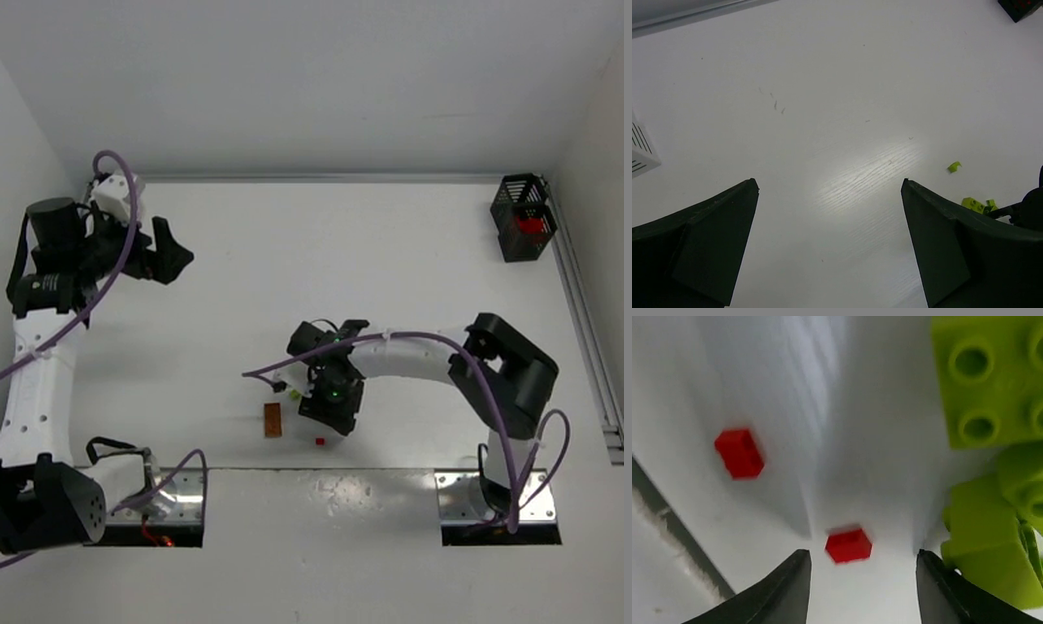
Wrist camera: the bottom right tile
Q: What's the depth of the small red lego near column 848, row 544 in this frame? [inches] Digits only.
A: 5.9
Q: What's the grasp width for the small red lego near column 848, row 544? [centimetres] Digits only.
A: 1.2
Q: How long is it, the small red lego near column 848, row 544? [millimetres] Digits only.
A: 18
